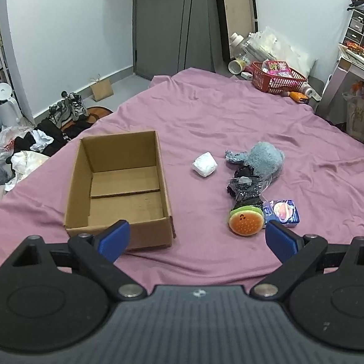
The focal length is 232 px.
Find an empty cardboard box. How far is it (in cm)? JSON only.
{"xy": [120, 196], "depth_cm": 42.0}
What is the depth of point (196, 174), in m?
0.476
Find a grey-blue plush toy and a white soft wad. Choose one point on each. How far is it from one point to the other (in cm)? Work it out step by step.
Grey-blue plush toy: pixel (263, 156), depth: about 42.5 cm
White soft wad: pixel (205, 164), depth: about 46.4 cm
Difference in the image plane: about 11.0 cm
Depth difference = 46.4 - 42.5 = 3.9 cm
Straight-line distance = sqrt(difference in the image plane^2 + depth difference^2) = sqrt(11.0^2 + 3.9^2) = 11.7 cm
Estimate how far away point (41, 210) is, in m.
0.366
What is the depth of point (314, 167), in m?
0.491
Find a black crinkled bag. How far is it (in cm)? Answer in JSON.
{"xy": [244, 187], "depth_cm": 40.7}
